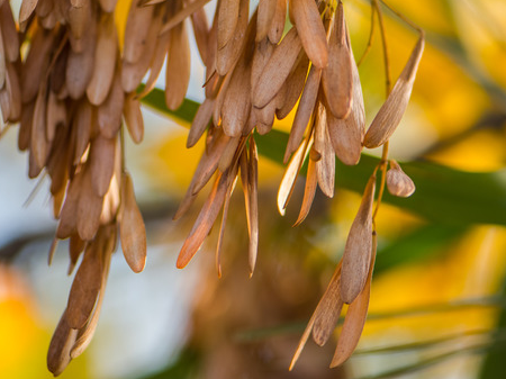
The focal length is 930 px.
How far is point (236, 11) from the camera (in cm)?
23.4
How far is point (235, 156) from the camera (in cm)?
23.2
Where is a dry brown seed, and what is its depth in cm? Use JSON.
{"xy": [354, 318], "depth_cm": 23.3}
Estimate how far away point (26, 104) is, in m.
0.25
